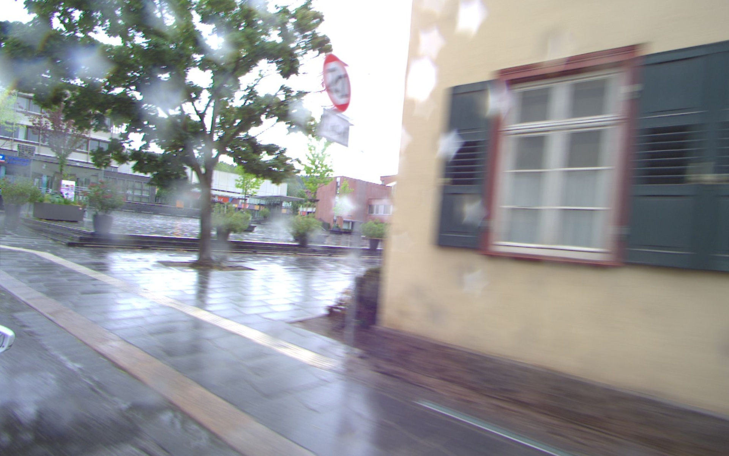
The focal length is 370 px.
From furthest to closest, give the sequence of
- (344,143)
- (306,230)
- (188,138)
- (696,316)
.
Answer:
(306,230), (188,138), (344,143), (696,316)

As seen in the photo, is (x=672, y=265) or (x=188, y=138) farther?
(x=188, y=138)

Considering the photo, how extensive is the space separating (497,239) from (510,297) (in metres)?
0.52

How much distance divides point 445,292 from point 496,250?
60 cm

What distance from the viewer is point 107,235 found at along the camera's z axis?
1279 cm

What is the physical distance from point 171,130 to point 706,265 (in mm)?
9659

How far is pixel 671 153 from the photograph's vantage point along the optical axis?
2636mm

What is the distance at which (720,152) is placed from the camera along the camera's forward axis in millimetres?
2490

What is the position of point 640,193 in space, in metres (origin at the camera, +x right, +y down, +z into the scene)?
(2.00, -0.31, 2.73)

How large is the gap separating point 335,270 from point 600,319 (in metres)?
9.04

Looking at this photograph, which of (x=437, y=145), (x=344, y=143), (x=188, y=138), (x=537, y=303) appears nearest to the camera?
(x=537, y=303)

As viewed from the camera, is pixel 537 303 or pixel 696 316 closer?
pixel 696 316

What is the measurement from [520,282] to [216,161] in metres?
9.21

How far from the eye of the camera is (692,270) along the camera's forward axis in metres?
2.60

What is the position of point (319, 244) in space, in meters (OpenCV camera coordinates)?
(-2.68, 0.32, 21.82)

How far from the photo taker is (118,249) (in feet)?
40.5

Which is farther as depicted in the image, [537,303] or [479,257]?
[479,257]

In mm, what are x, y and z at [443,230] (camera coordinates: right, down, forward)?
(745, -74, 3626)

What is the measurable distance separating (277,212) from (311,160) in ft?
141

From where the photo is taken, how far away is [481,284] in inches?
133

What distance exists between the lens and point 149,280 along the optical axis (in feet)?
24.7

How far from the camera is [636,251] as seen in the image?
2.73 m

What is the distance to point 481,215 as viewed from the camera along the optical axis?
11.1 ft
